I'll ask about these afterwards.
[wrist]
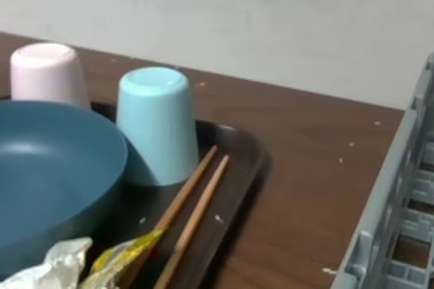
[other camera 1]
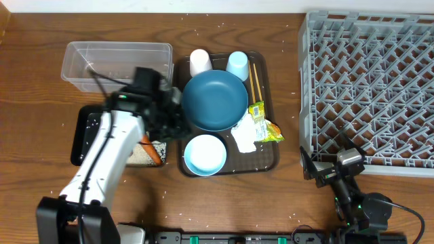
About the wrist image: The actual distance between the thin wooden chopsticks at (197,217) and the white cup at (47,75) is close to 190 millimetres.
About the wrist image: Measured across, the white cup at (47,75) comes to 62 millimetres.
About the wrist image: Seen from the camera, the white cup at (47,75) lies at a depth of 441 millimetres.
